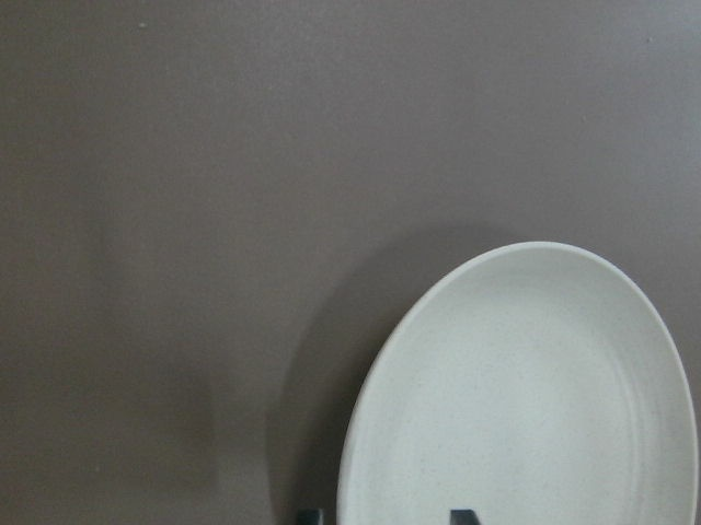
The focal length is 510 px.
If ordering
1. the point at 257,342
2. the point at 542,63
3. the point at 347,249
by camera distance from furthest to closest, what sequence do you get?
the point at 542,63 → the point at 347,249 → the point at 257,342

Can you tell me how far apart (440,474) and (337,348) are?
0.229 ft

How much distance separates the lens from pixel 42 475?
0.153 m

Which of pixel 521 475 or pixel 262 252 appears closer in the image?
pixel 262 252

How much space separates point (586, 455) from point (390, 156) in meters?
0.175

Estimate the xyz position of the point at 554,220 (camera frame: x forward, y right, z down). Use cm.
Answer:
(26.3, 10.5, -2.3)

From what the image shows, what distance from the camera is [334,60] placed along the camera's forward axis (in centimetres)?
21.3

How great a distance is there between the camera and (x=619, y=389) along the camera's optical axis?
260mm

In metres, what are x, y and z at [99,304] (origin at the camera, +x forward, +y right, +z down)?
(0.165, -0.082, 0.013)

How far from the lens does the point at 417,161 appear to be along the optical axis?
8.95 inches

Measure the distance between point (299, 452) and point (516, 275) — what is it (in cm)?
11.7

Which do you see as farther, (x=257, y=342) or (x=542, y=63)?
(x=542, y=63)

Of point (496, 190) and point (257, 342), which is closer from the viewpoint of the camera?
point (257, 342)

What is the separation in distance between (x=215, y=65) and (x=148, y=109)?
0.102 feet

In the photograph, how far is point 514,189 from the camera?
25.2cm

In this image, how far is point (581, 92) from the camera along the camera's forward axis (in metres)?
0.281

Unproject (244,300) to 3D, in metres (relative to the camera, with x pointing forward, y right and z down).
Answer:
(0.186, -0.039, 0.013)

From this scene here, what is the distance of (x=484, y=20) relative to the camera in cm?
25.4

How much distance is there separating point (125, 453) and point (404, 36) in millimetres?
202

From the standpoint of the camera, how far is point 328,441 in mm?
195

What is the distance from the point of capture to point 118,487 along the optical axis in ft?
0.533

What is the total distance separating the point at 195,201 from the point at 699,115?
33.1 cm

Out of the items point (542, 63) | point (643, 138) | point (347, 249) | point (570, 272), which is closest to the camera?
point (347, 249)
